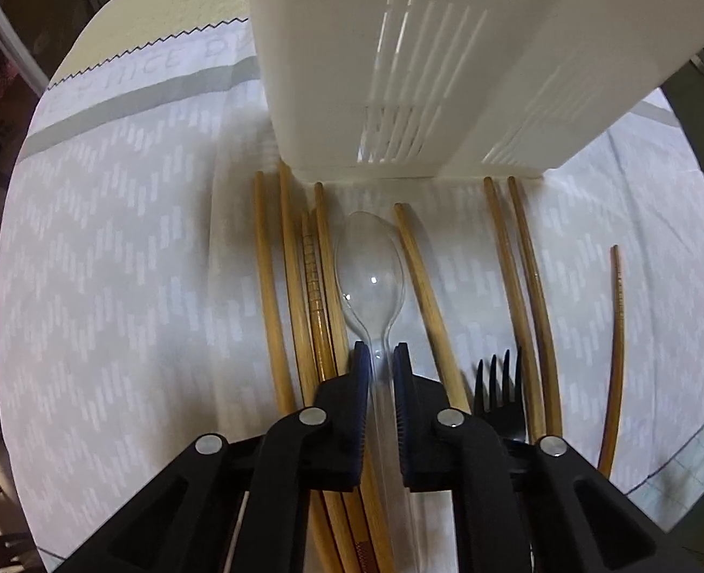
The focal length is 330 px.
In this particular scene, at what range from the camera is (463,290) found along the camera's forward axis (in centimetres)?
13.0

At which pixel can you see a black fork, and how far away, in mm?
(498, 393), 122 mm

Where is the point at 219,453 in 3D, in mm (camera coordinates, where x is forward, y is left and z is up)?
(68, 32, -40)

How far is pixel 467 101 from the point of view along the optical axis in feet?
0.291

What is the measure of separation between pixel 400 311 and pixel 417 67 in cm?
8.7

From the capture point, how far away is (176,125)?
13.4 cm

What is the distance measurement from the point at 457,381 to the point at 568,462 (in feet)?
0.212

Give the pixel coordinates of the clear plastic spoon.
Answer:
(371, 264)

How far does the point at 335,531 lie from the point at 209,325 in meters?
0.096

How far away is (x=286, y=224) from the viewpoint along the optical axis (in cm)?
12.9

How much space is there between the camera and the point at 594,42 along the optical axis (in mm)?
54

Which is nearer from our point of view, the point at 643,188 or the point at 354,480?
the point at 354,480

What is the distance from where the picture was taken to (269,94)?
0.291 feet

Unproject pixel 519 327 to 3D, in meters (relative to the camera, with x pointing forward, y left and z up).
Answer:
(0.127, -0.070, -0.018)

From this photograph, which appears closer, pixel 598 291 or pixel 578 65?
pixel 578 65

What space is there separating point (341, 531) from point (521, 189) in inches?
6.69

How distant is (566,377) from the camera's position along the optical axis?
0.125m

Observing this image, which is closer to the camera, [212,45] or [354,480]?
[354,480]

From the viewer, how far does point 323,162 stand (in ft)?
0.399
